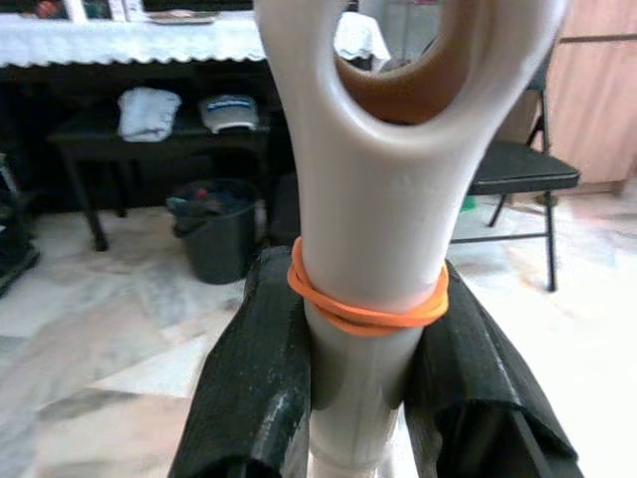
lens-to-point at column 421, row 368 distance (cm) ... 6.9
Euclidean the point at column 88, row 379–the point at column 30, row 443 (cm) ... 16.8
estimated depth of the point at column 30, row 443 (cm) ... 90.7
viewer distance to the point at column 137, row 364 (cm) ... 106.8
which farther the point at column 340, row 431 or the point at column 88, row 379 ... point at column 88, row 379
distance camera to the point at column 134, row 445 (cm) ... 89.9
